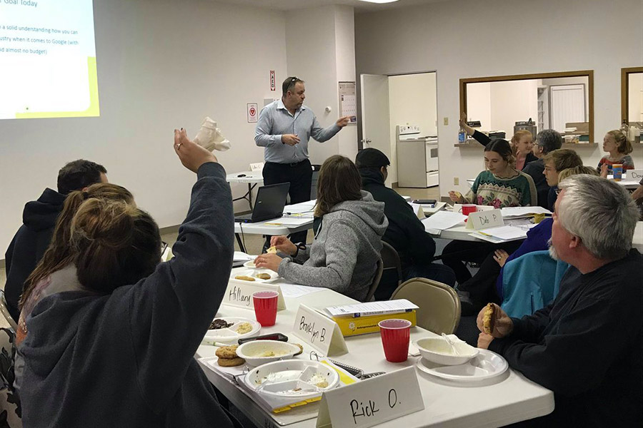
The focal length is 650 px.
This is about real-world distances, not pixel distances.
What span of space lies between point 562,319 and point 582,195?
340 mm

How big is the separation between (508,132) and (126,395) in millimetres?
12065

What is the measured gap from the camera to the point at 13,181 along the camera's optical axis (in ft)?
21.6

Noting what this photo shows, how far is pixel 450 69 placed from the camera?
958cm

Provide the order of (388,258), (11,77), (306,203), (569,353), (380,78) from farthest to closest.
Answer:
(380,78)
(11,77)
(306,203)
(388,258)
(569,353)

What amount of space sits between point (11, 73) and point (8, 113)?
1.29ft

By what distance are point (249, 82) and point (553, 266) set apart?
6.99 meters

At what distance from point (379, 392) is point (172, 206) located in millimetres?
7119

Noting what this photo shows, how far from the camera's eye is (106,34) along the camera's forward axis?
7383 mm

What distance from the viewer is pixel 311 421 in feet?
5.08

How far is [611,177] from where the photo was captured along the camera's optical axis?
630 cm

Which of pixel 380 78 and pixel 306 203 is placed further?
pixel 380 78

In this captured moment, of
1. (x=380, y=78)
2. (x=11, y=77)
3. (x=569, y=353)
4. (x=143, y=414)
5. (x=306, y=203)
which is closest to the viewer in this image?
(x=143, y=414)

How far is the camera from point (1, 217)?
6.52 m

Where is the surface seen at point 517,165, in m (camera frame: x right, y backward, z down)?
(1.91, -6.28, -0.48)

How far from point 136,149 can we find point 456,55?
4.80 m

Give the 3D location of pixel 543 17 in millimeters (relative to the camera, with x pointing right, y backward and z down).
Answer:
(3000, -8734, -2662)

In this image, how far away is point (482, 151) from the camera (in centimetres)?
936

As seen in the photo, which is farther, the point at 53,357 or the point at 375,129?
the point at 375,129

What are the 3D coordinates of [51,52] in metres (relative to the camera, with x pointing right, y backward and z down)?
(-2.75, -6.59, -1.65)

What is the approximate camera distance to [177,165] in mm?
8289

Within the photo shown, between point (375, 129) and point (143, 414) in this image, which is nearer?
point (143, 414)

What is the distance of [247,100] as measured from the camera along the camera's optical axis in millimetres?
9180
